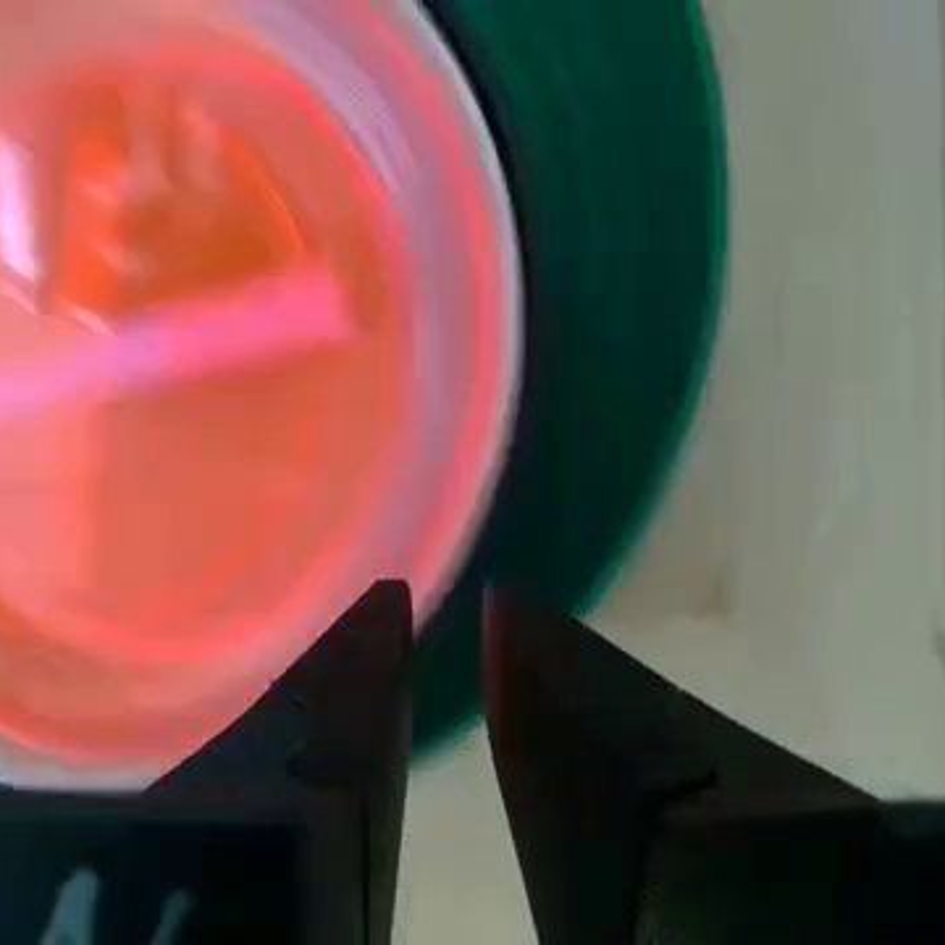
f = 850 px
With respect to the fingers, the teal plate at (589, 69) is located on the right.
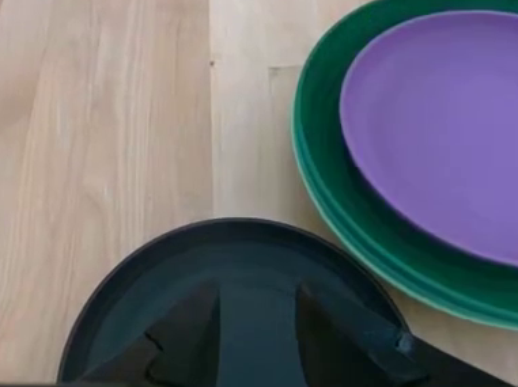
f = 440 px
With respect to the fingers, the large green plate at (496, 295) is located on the right.
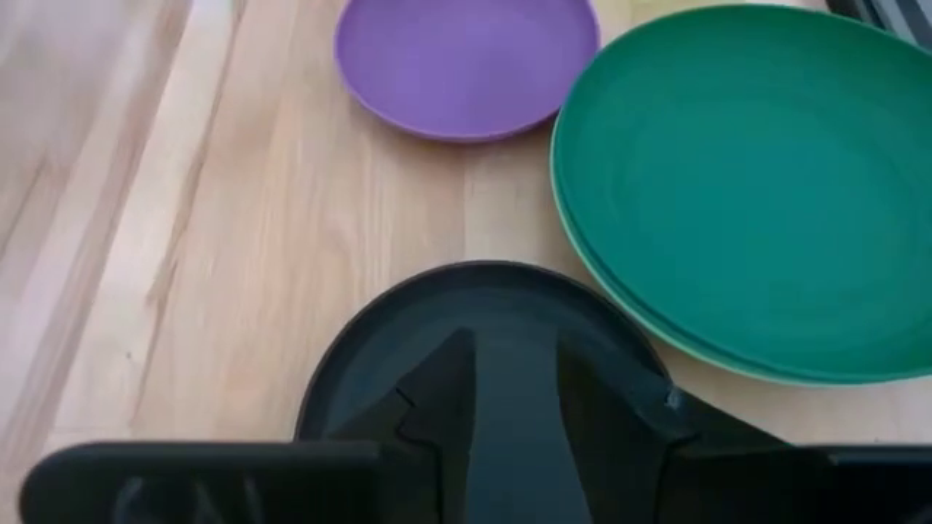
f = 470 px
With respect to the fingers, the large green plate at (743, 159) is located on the right.
